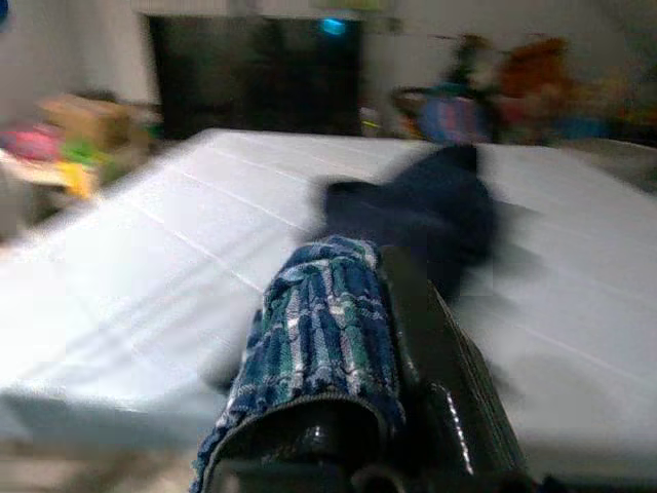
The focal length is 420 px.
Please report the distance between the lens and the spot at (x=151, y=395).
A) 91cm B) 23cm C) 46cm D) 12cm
B
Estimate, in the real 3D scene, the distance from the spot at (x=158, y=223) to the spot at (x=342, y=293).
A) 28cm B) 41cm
B
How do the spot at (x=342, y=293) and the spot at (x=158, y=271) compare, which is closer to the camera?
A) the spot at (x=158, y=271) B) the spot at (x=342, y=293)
B
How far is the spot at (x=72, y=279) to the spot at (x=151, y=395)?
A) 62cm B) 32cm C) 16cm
C
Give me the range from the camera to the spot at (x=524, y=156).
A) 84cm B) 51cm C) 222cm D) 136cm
A
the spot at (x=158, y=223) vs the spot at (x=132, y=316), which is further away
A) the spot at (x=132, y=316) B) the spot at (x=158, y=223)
B
